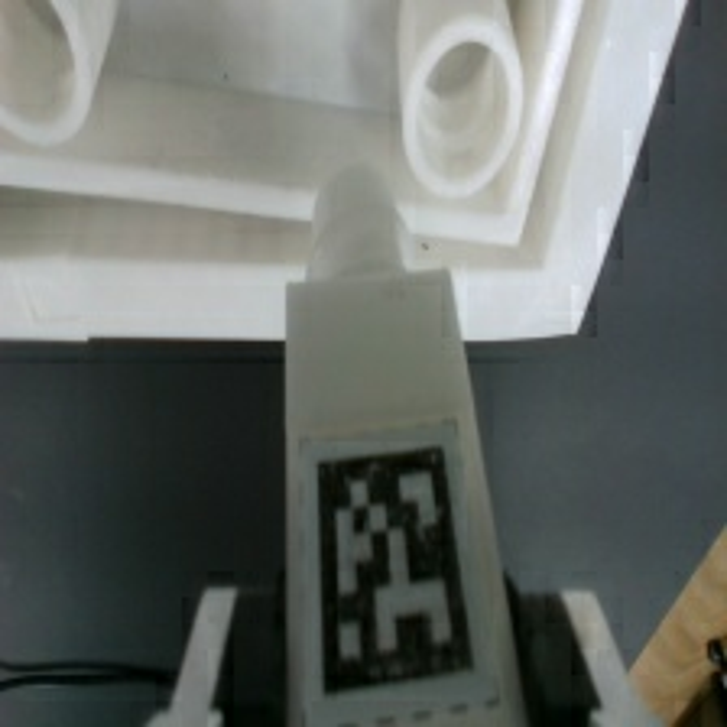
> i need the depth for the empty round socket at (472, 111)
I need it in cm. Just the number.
15.7
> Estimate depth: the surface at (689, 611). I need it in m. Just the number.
2.113
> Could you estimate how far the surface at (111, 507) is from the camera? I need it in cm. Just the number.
27.0
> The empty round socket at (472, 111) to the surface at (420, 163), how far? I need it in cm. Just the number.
2.1
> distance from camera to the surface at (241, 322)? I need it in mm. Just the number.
174
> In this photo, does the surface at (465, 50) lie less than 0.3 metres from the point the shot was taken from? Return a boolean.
true
